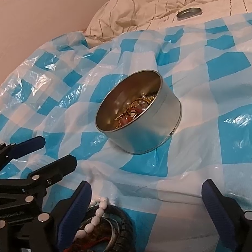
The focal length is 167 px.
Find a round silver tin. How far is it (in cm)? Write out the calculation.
Location: (146, 131)
Edge pixels: (112, 141), (168, 86)
Apparent size = √((168 − 112)² + (141 − 86)²) = 78 px
Real size ≈ 8.5 cm
Distance = focal length × real size ÷ apparent size = 167 × 8.5 ÷ 78 = 18.2 cm
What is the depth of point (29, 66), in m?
0.35
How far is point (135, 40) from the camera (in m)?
0.29
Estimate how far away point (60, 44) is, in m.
0.41
